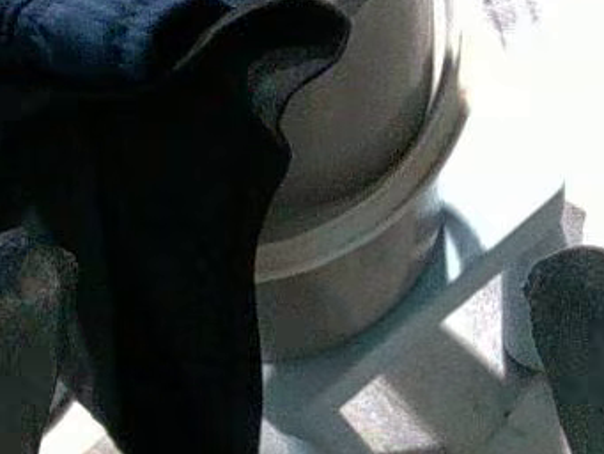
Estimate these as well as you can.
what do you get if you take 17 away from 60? 43
is the black garment near [158, 281] closer than 190 millimetres to the camera No.
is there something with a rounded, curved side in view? yes, there's a big rounded grey-brown object near the middle.
Now find how far the spot at pixel [599, 263] is from the black garment near [158, 281]. Use millimetres. 184 millimetres.
Which is at a greater distance from the camera, the spot at pixel [62, 270] or the spot at pixel [54, 176]? The spot at pixel [54, 176].
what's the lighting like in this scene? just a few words bright sunlight with strong shadows
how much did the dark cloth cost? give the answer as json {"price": null, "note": "can't tell from a photo"}
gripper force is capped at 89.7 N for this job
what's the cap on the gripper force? the gripper force is capped at 89.7 N.
